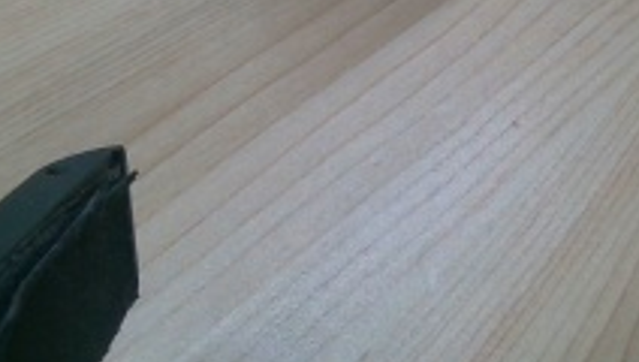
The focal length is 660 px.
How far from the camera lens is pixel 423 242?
0.168 m

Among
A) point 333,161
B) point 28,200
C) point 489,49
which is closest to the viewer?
point 28,200

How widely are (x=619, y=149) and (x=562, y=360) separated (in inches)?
2.56

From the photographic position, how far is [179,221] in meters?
0.167

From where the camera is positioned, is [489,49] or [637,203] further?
[489,49]

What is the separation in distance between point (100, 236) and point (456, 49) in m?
0.140

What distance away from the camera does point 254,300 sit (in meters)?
0.159

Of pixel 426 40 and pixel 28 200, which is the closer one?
pixel 28 200

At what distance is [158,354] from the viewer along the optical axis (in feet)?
0.501

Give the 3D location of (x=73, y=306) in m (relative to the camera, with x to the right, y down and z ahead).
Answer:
(-0.029, 0.015, 0.079)

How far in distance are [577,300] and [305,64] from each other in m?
0.098

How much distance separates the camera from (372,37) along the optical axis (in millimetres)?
198

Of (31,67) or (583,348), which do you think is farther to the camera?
(31,67)

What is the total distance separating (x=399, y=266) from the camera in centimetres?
16.5

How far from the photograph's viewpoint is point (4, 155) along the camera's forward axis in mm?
173

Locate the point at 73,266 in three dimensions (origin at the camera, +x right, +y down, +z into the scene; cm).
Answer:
(-2.9, 1.0, 7.9)

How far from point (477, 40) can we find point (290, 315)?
0.336 feet

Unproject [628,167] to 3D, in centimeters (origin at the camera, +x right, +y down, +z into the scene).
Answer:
(8.7, -0.4, 18.2)

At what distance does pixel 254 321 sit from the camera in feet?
0.516

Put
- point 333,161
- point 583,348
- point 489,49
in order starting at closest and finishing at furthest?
1. point 583,348
2. point 333,161
3. point 489,49

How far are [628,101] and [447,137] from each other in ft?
0.192

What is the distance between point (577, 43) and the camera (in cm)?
20.1

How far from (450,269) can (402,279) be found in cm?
1.3
